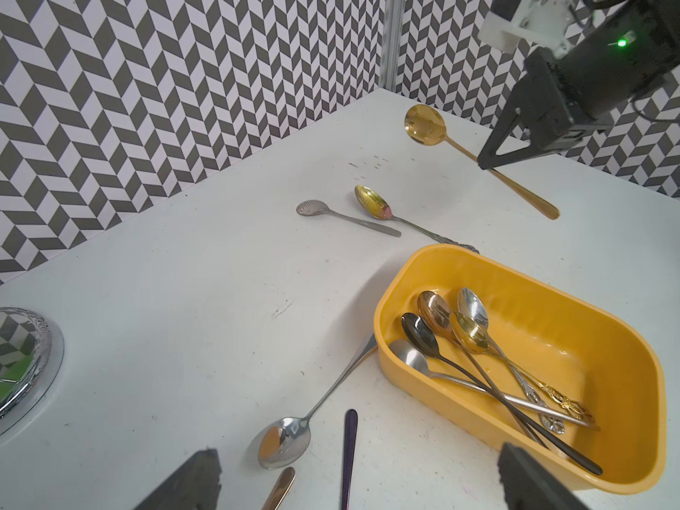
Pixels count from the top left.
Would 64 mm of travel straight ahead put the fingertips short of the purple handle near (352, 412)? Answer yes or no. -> Yes
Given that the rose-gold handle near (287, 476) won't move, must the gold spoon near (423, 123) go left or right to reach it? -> Left
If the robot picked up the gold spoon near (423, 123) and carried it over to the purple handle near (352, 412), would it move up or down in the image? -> Down
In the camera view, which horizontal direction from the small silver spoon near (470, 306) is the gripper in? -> Left
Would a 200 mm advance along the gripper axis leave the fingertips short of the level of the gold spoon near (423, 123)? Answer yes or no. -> Yes
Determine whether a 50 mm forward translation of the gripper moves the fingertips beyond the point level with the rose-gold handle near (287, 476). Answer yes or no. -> No
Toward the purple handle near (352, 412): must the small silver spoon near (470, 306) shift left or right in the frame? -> Left
